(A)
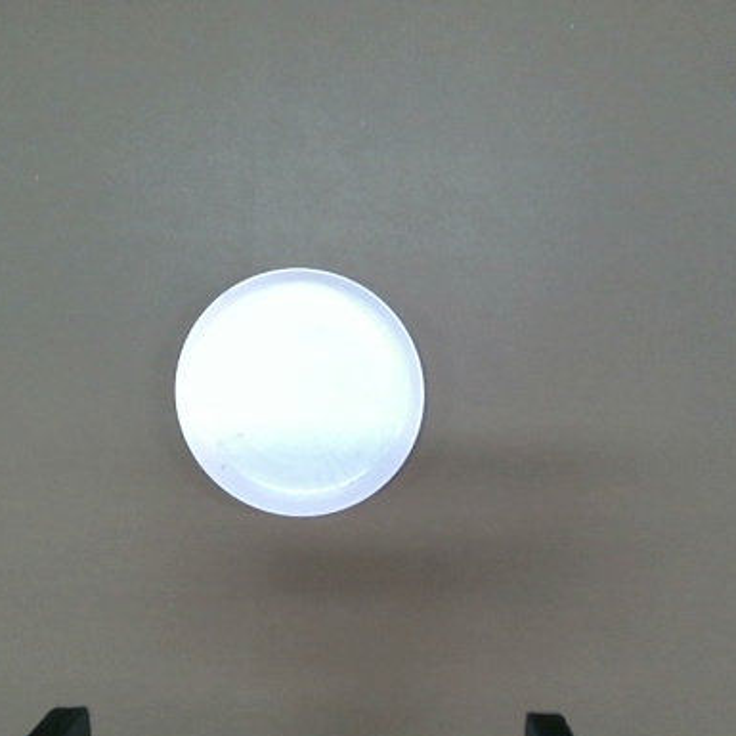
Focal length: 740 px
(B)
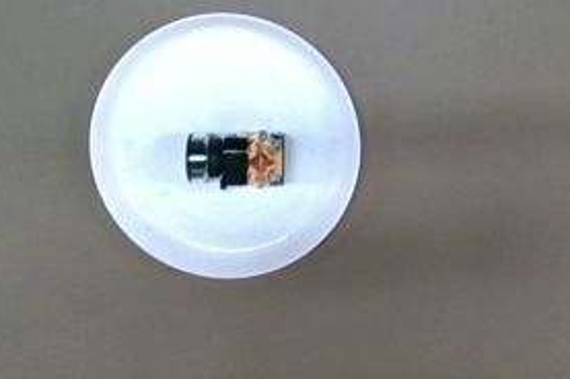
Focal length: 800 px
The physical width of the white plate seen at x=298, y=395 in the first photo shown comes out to nineteen centimetres.
